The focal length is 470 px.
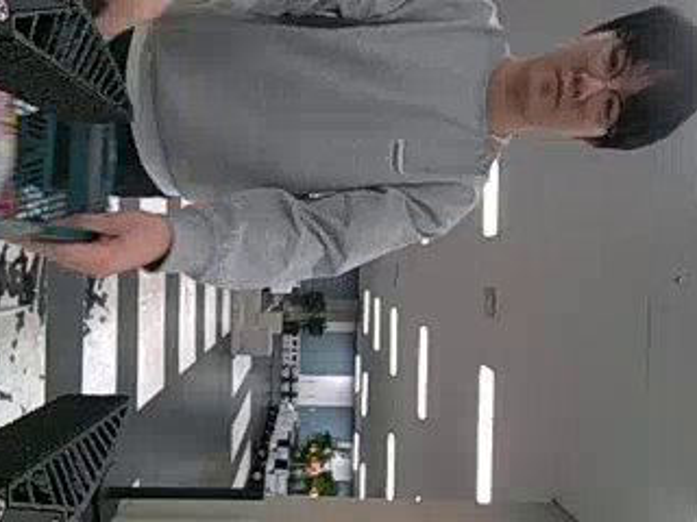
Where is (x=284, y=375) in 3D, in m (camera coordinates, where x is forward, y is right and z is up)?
(15.067, -2.086, -3.676)

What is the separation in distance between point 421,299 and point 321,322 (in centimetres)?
873.2

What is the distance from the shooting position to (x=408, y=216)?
136.8 cm

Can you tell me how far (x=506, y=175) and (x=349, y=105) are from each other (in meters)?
2.95

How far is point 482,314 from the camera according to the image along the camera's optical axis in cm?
444.2

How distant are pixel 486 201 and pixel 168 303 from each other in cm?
288.9

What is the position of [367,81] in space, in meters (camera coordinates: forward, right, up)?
(1.315, 0.049, 0.500)

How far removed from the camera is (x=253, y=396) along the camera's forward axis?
911.0 cm

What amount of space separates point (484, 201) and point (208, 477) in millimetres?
4180

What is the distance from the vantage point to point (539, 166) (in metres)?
3.41

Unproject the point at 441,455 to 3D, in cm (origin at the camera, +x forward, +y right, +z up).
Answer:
(563.4, 107.1, -228.9)

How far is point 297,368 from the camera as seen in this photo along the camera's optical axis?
49.682 ft

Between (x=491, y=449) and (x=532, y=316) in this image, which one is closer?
(x=532, y=316)

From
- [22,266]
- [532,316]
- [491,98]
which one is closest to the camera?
[491,98]

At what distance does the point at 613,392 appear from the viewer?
2.55m

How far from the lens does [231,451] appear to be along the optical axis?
6773mm

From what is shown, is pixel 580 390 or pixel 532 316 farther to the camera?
pixel 532 316

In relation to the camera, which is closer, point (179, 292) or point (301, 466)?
point (179, 292)

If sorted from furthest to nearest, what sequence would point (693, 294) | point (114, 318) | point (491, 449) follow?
point (491, 449), point (114, 318), point (693, 294)

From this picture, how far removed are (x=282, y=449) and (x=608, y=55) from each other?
10.04 meters

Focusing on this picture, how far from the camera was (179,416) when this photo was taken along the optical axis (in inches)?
157.72

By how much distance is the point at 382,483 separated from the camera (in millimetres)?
9286

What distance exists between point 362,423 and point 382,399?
310.5cm
